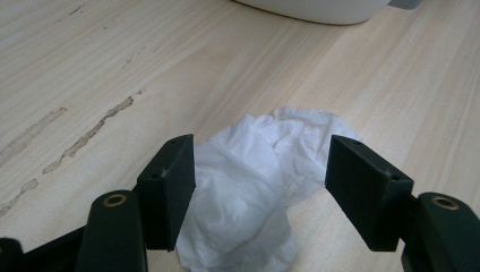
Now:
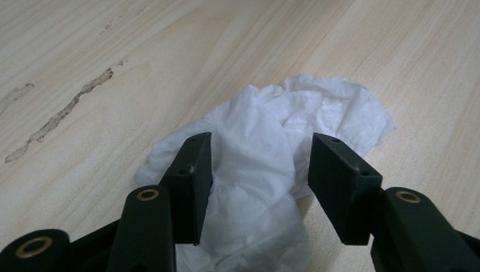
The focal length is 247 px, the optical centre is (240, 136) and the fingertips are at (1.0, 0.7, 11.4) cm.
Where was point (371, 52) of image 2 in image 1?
[345, 89]
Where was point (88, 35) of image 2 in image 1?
[113, 68]
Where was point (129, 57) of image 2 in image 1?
[147, 87]
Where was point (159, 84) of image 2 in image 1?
[171, 111]
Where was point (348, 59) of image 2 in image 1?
[325, 94]
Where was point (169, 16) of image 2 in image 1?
[180, 54]
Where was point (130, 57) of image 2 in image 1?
[148, 87]
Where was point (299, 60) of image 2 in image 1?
[286, 94]
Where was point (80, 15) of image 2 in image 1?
[106, 51]
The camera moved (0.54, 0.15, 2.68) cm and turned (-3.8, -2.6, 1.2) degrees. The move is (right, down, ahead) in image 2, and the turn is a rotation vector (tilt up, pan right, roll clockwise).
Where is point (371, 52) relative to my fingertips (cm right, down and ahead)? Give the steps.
In image 1: (345, 89)
Lens distortion: small
Corrected for the turn = (345, 89) rotated by (3.8, 2.6, -1.2) degrees = (359, 68)
Parallax in y = 68 - 52 = 16 px
Pixels from centre = 68 - 136 = -68 px
Depth = (focal length * move down - pixels from centre * move ahead) / parallax = (247 * 0.15 - (-68) * 2.68) / 16 = (37.05 - (-182.24)) / 16 = 219.29 / 16 = 13.7 cm
Right of the camera = (x - centre x) * depth / focal length = (371 - 240) * 13.7 / 247 = 7.3 cm
Down from the camera = (y - centre y) * depth / focal length = (52 - 136) * 13.7 / 247 = -4.7 cm
From the fingertips = (right, down, depth) - fingertips = (7.3, -4.7, 13.7) - (1.0, 0.7, 11.4) = (6.3, -5.4, 2.3) cm
Between the fingers? no
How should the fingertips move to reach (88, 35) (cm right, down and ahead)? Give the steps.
In image 1: (113, 68)
Lens distortion: small
Corrected for the turn = (113, 68) rotated by (3.8, 2.6, -1.2) degrees = (123, 54)
Parallax in x = 123 - 88 = 35 px
Pixels from centre = 123 - 240 = -117 px
Depth = (focal length * move right - pixels from centre * move ahead) / parallax = (247 * 0.54 - (-117) * 2.68) / 35 = (133.38 - (-313.56)) / 35 = 446.94 / 35 = 12.8 cm
Right of the camera = (x - centre x) * depth / focal length = (88 - 240) * 12.8 / 247 = -7.9 cm
Down from the camera = (y - centre y) * depth / focal length = (35 - 136) * 12.8 / 247 = -5.2 cm
From the fingertips = (right, down, depth) - fingertips = (-7.9, -5.2, 12.8) - (1.0, 0.7, 11.4) = (-8.9, -5.9, 1.4) cm
Between the fingers? no
